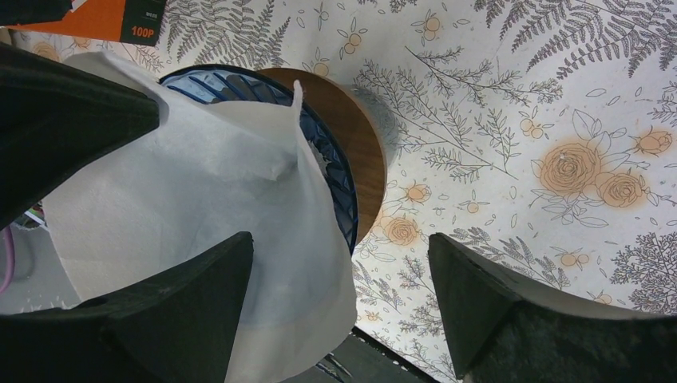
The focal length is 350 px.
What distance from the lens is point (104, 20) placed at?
0.256 meters

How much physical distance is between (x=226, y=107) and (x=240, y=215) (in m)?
0.039

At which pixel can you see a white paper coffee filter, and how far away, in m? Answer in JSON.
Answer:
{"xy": [199, 183], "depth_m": 0.127}

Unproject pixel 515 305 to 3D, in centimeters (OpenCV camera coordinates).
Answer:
(3.7, 2.4, 7.4)

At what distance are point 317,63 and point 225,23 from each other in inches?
3.54

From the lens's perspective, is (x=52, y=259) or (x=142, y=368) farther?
(x=52, y=259)

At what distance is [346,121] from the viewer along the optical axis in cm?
15.4

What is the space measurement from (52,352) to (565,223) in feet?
1.049

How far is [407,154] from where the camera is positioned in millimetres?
293

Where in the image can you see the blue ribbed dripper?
(339,179)

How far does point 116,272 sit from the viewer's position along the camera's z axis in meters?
0.124

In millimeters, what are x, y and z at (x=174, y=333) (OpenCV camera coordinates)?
(-39, 32, 81)

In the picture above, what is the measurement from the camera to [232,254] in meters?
0.121

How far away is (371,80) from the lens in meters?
0.283

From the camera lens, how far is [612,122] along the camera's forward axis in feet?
0.822

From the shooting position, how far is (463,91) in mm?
269

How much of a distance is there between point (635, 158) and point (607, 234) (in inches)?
2.43

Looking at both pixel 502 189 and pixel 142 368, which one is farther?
pixel 502 189

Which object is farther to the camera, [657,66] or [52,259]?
[52,259]
